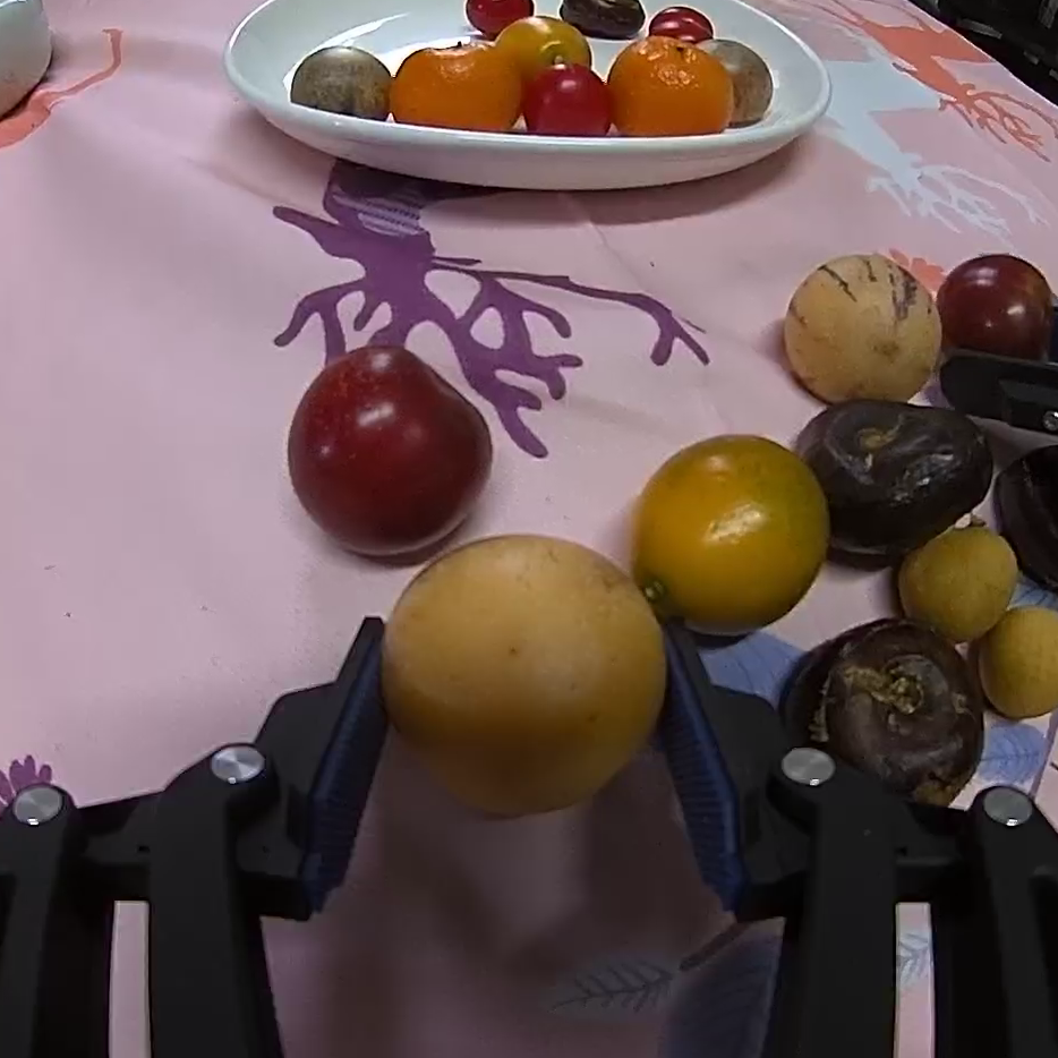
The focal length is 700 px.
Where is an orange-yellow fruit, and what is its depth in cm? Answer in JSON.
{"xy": [731, 530], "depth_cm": 11.6}
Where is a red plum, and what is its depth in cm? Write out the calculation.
Position in the image: (387, 451)
Opposite edges: (307, 388), (460, 523)
Span in the image = sqrt((460 - 307)^2 + (523 - 388)^2) = 204 px
Real span ≈ 3.9 cm
Depth = focal length * real span / span in the image = 700 * 3.9 / 204 = 13.4 cm
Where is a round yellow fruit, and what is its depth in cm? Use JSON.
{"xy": [521, 643], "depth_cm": 9.5}
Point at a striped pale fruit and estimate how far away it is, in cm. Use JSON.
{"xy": [861, 326], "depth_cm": 15.1}
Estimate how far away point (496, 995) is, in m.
0.09
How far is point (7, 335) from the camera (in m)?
0.17
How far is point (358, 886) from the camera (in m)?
0.10
